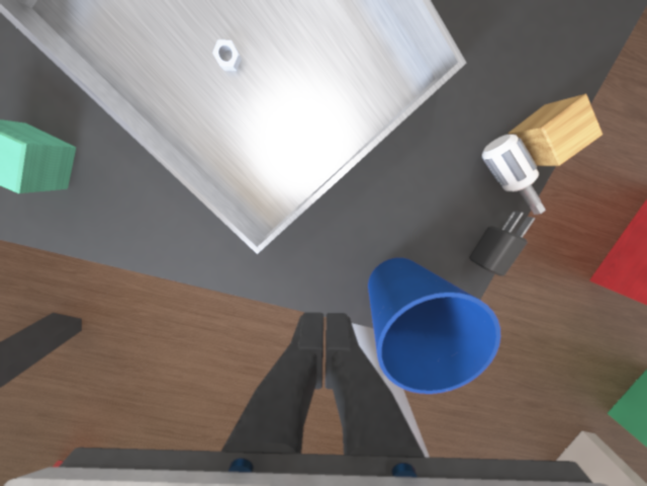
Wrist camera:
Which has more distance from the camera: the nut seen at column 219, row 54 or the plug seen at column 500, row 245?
the plug
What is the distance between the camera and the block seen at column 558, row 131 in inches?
6.9 in
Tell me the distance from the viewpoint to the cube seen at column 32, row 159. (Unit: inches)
6.9 in
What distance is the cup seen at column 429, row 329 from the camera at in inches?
8.6 in
